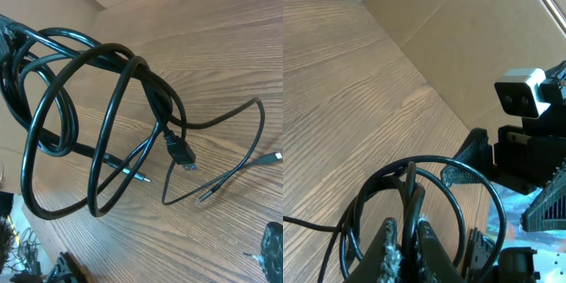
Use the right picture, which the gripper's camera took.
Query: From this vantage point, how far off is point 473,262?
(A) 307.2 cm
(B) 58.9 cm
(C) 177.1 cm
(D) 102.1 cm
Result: (B) 58.9 cm
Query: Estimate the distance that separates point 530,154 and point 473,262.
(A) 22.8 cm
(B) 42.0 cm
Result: (B) 42.0 cm
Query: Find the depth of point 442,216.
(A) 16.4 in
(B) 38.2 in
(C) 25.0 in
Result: (C) 25.0 in
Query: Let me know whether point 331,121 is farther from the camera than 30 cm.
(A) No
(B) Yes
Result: (B) Yes
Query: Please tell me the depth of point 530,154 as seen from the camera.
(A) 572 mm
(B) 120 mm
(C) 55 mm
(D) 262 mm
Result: (D) 262 mm
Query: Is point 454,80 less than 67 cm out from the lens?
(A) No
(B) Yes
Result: (A) No
